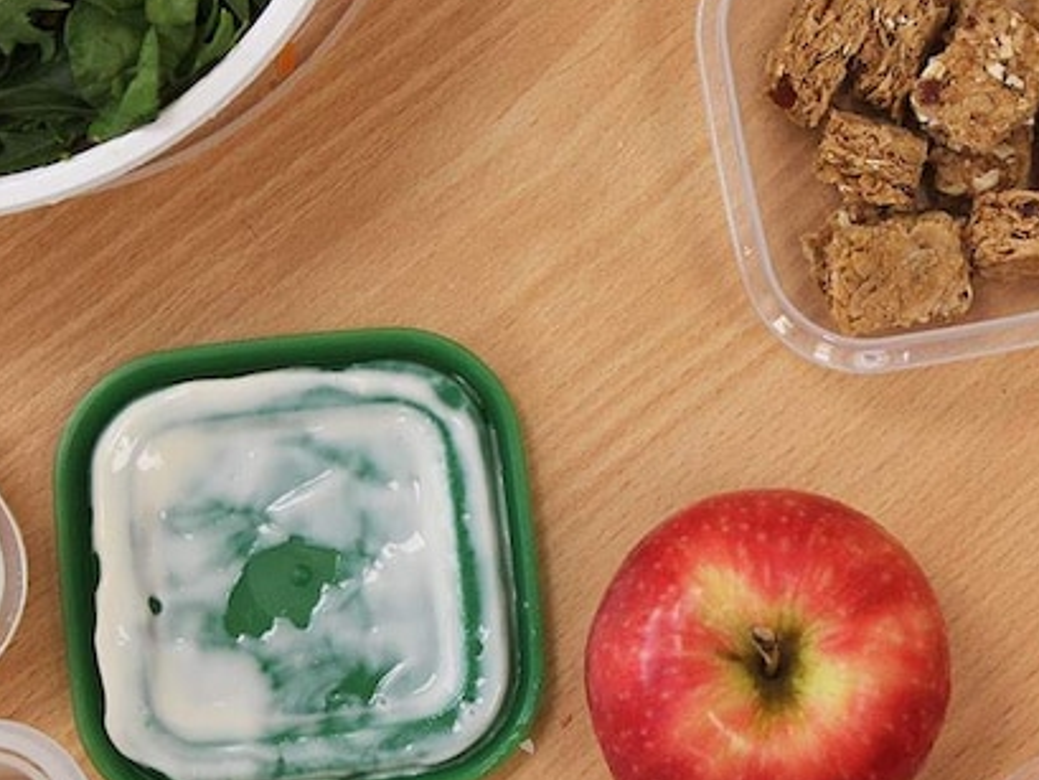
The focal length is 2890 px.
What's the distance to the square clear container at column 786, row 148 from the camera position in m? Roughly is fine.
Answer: 0.59 m
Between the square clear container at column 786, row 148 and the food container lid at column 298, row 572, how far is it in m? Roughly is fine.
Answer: 0.13 m
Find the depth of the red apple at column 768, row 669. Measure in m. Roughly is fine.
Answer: 0.56 m
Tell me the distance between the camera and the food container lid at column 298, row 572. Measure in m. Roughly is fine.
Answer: 0.59 m
